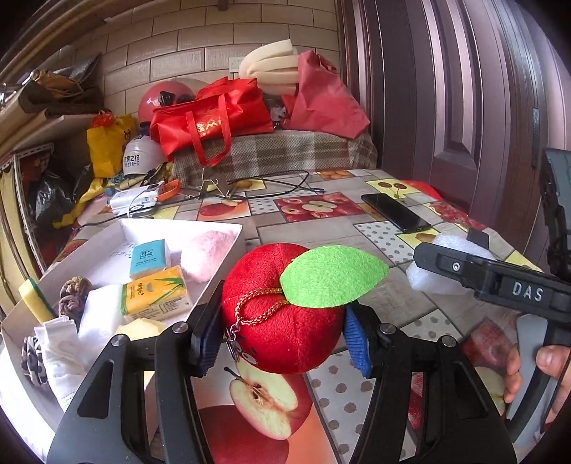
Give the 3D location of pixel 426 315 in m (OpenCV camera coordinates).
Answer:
(0.148, 0.084, 0.180)

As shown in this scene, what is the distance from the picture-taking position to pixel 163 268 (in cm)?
21.8

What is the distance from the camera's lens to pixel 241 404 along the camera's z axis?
12.0cm

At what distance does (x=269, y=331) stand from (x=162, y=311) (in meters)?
0.146

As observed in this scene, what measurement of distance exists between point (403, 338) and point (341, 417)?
95 mm

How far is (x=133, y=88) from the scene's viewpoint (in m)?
0.695

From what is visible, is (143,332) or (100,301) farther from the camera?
(100,301)

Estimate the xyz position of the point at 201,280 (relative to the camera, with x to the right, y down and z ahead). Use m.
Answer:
(-0.087, 0.050, 0.222)

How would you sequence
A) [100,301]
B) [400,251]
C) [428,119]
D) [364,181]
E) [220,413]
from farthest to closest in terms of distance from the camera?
1. [428,119]
2. [364,181]
3. [400,251]
4. [100,301]
5. [220,413]

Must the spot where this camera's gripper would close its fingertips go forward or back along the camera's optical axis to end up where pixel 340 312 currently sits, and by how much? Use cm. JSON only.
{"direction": "back", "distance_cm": 3.6}

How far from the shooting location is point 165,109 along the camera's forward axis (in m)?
0.569

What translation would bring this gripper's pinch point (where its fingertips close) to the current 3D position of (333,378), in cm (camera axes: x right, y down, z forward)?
(3.9, 7.6, 0.7)

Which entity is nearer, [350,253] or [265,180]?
[350,253]

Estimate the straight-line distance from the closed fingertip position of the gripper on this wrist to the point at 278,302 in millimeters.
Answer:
42

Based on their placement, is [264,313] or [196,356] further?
[264,313]

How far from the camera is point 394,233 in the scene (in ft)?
1.092

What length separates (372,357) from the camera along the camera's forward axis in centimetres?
6.5

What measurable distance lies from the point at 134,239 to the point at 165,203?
176mm

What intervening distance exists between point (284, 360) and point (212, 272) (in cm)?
15.8

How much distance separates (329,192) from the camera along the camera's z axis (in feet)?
1.655

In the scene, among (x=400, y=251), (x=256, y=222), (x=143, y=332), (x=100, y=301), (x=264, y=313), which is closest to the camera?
(x=264, y=313)

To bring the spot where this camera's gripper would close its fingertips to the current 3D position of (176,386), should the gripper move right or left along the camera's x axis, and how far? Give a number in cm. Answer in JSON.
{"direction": "left", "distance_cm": 3.1}

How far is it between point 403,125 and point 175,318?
93.2 cm

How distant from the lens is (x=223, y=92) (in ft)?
1.925

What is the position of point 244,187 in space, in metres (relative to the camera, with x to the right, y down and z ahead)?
(-0.099, -0.118, 0.550)

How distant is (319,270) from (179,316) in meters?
0.165

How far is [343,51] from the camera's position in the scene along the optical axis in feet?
2.413
